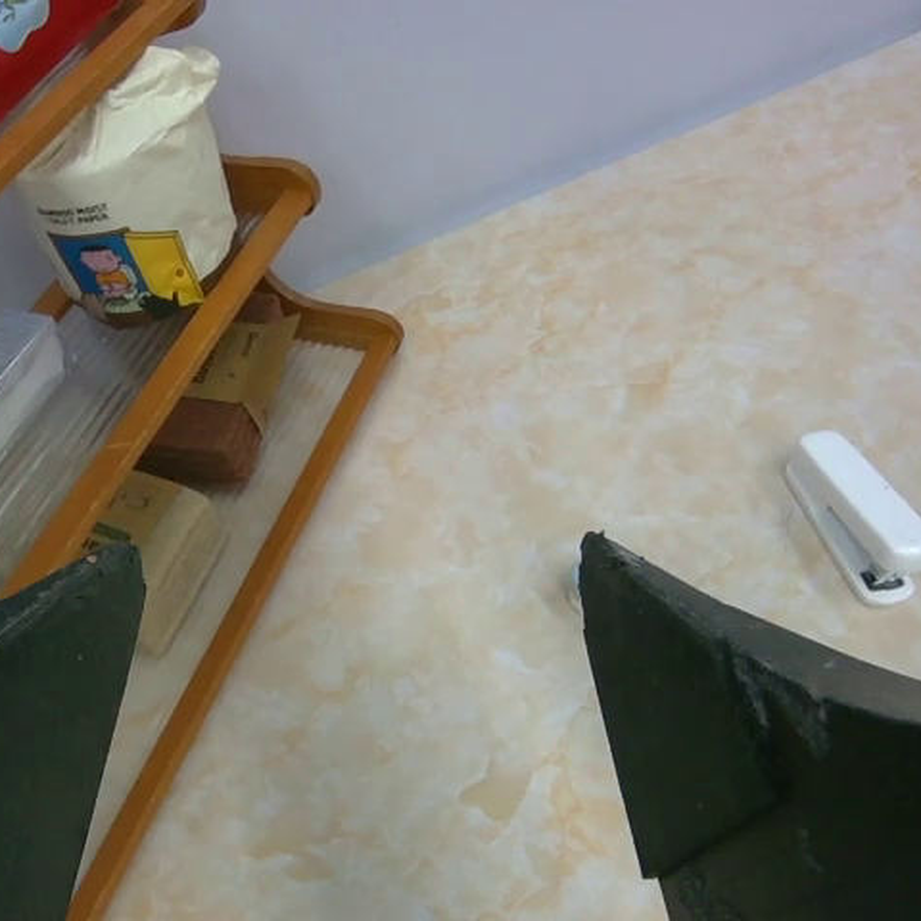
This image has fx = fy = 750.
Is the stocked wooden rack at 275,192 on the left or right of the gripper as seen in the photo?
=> Left.
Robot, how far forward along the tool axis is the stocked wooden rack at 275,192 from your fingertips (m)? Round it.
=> ~0.40 m.
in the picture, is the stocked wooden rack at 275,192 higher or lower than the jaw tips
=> Higher.
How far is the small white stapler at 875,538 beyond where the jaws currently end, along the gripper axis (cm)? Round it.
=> ~15 cm.
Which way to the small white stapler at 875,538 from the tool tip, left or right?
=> Right.
